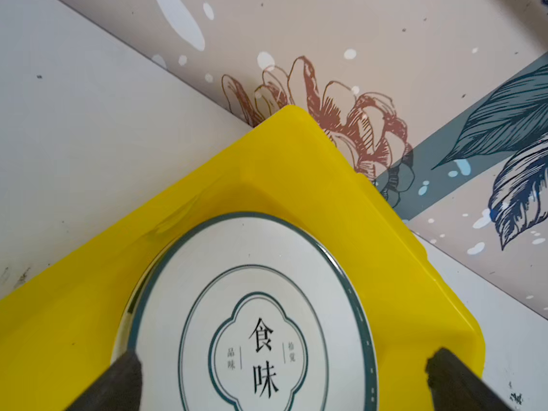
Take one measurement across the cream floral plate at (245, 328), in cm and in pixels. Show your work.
Real size ≈ 17.9 cm
Edge pixels: (116, 345), (372, 343)
Apparent size = √((372 − 116)² + (345 − 343)²) = 256 px
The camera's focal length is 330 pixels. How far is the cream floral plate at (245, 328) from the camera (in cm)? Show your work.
Depth = focal length × real size / apparent size = 330 × 17.9 / 256 = 23.1 cm
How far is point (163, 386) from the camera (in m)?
0.179
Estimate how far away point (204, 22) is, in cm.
31.4
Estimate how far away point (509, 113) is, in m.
0.324
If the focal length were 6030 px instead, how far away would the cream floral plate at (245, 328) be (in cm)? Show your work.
Depth = focal length × real size / apparent size = 6030 × 17.9 / 256 = 421.6 cm
